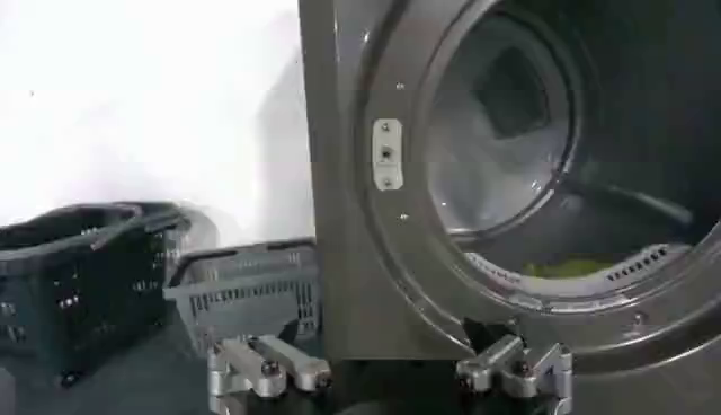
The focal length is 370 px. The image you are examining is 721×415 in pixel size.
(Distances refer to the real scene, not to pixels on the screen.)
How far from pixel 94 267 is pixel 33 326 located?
0.262ft

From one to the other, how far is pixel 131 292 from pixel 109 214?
120 millimetres

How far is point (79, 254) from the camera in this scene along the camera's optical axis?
42.6cm

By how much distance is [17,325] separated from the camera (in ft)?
1.336

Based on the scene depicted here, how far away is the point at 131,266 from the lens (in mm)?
500

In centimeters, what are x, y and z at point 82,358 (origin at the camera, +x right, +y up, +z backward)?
(-33.7, -17.6, -44.6)

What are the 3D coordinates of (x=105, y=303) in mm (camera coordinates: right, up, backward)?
(-324, -116, -467)

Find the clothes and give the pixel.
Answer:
[569, 270]

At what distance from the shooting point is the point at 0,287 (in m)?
0.391

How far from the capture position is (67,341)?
425 mm

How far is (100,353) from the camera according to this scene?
466mm

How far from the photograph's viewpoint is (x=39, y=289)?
39.3cm

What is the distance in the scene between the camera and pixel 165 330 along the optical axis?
53.7cm
